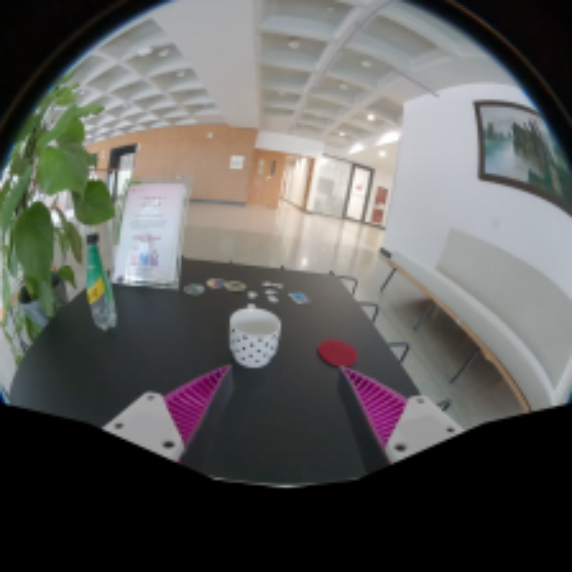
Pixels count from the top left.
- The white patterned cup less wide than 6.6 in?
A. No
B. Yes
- B. Yes
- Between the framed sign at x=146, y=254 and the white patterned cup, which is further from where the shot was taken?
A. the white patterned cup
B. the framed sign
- B. the framed sign
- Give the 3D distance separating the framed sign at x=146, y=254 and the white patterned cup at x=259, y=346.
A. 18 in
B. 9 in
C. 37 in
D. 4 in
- A. 18 in
